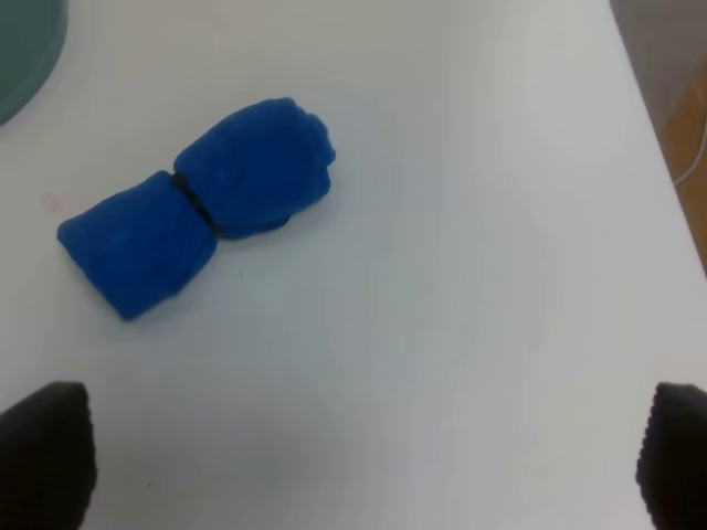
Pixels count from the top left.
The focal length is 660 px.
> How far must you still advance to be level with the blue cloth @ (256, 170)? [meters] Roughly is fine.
Approx. 0.27 m.
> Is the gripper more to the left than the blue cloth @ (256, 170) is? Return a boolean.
False
